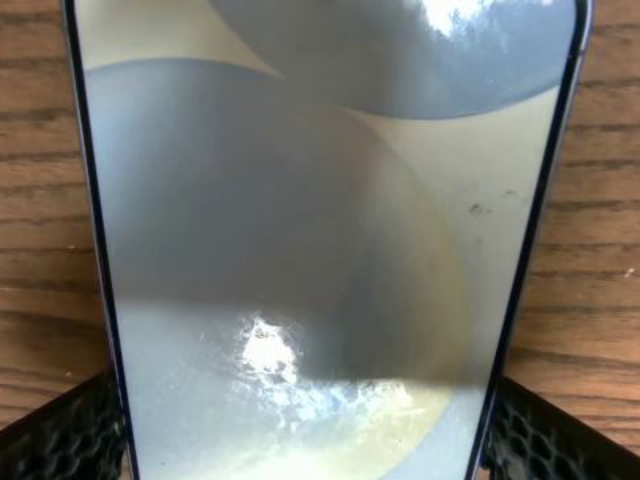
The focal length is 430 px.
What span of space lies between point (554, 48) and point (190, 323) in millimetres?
75

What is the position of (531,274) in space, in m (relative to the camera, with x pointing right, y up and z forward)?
(0.042, -0.007, 0.086)

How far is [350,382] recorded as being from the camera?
8.5cm

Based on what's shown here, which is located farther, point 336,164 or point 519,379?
point 519,379

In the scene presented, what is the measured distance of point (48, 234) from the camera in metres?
0.082

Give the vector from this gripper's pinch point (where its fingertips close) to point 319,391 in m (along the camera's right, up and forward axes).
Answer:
(0.003, 0.004, -0.010)

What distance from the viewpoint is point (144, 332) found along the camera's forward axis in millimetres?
81

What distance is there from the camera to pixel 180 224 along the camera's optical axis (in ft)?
0.241

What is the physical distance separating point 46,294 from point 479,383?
8.9 centimetres

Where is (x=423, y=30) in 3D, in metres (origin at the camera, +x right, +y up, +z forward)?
(0.015, 0.031, 0.063)

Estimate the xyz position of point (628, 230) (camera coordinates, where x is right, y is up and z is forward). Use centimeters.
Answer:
(5.9, 0.2, 8.3)

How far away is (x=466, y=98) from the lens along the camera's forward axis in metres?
0.067

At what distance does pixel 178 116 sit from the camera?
0.067 metres

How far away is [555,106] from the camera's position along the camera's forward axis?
68mm

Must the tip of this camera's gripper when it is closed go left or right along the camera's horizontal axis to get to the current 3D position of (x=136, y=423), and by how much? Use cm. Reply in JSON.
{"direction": "left", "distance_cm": 3.5}

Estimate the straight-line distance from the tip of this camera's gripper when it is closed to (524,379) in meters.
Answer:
0.049

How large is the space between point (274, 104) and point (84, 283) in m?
0.054

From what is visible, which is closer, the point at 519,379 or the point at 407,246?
the point at 407,246

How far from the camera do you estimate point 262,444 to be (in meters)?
0.090

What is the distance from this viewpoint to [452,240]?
7.5 cm

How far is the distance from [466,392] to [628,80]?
0.206 feet

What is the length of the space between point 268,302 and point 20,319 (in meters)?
0.055

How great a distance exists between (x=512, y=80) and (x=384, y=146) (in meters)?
0.021
